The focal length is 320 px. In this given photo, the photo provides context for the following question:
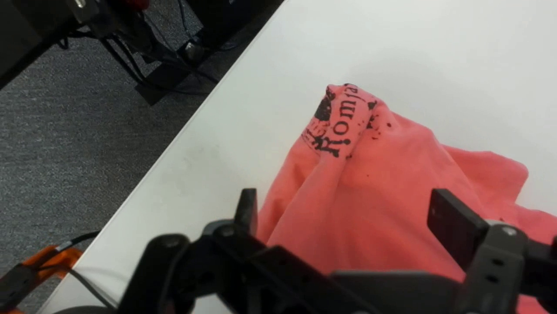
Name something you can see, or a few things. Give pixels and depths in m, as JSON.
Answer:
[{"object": "white table", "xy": [452, 56], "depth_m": 0.299}, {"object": "rumpled coral-red fabric sweater", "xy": [383, 188], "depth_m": 0.245}]

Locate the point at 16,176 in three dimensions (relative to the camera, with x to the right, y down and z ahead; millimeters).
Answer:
(-842, 60, 1023)

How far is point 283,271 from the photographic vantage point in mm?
87

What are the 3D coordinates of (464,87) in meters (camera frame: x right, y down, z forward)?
(0.175, -0.067, 0.304)

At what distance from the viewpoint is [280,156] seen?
0.305m

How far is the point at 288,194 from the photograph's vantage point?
28.1cm

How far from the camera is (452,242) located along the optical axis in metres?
0.137

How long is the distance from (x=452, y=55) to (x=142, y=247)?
0.348 metres

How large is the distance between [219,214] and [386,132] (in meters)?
0.172

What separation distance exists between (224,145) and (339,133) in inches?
4.58

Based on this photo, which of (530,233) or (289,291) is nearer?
(289,291)

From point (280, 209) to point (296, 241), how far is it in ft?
0.141

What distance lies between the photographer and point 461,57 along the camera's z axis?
300mm

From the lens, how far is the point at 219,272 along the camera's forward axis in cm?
11.5

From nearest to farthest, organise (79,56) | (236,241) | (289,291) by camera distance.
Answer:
(289,291) → (236,241) → (79,56)

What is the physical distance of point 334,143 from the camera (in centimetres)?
23.4

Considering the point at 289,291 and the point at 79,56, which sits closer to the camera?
the point at 289,291

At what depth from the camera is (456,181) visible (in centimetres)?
24.7
